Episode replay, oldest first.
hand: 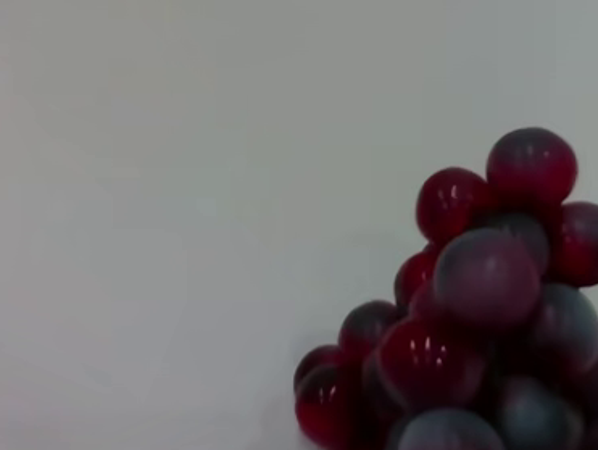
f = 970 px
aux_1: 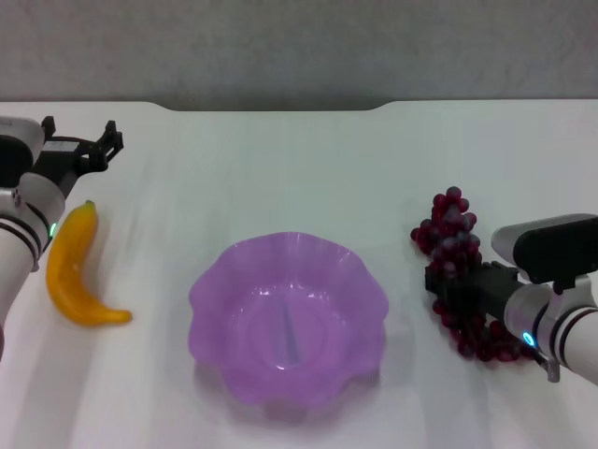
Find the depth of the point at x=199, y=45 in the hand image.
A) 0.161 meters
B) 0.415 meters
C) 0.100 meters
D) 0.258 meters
B
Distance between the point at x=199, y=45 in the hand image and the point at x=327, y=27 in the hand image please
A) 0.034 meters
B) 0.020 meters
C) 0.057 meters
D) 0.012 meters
C
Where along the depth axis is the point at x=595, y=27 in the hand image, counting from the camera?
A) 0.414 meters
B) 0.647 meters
A
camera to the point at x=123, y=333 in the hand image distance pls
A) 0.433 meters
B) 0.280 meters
B
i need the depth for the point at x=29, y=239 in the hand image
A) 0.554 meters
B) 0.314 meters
B
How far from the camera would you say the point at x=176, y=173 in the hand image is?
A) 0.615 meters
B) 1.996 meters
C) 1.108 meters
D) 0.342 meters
D
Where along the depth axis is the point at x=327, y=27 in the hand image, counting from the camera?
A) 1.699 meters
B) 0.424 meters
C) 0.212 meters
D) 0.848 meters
B
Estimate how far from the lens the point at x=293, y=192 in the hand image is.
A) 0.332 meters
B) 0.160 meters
A
